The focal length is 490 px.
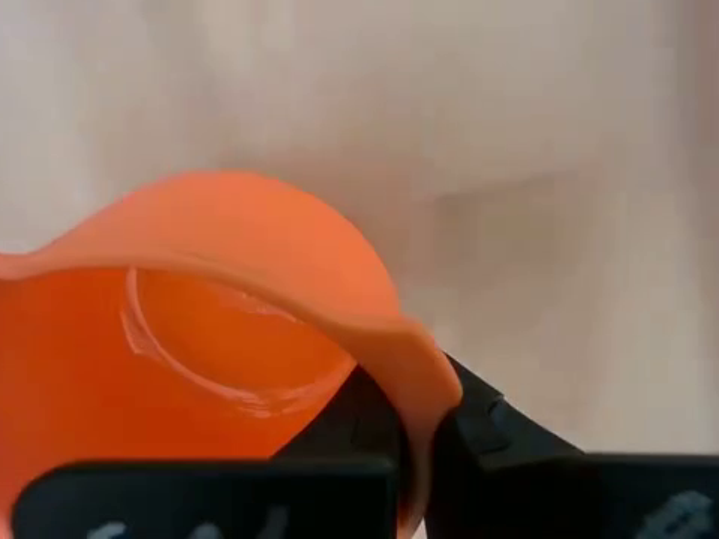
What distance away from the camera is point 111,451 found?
12.0 centimetres

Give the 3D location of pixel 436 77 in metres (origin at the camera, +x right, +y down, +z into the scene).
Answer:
(0.020, -0.049, 0.124)

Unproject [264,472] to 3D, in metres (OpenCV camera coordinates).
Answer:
(-0.007, 0.015, 0.035)

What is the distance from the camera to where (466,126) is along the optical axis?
127 mm

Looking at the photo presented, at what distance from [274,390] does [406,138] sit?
0.267ft

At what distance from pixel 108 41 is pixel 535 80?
110mm

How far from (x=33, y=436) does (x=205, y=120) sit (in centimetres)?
8.9

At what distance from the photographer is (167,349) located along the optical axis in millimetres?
141

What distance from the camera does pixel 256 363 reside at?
14.3cm

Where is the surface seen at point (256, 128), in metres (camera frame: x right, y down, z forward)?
(-0.028, -0.038, 0.130)

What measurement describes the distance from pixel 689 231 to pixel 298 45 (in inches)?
4.61

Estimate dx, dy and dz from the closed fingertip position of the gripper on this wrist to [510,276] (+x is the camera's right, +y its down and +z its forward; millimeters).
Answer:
(33, -17, 31)

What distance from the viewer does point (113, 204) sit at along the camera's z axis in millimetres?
137

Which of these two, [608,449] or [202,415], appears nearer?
[202,415]

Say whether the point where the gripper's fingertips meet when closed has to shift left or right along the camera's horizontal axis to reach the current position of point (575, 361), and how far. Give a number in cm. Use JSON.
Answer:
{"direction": "right", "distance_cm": 5.6}

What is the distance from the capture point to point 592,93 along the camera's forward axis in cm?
12.3

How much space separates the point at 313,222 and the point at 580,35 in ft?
0.267

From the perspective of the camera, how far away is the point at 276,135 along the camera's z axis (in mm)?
130

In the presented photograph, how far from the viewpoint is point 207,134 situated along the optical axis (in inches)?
5.15

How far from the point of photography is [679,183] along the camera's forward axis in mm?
130

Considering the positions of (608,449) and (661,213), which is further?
(608,449)

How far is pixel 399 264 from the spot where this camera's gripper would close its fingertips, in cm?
3.8

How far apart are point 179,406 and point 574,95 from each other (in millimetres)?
135

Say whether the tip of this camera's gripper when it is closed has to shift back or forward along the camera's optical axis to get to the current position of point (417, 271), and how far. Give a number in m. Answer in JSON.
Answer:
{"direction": "forward", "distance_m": 0.032}
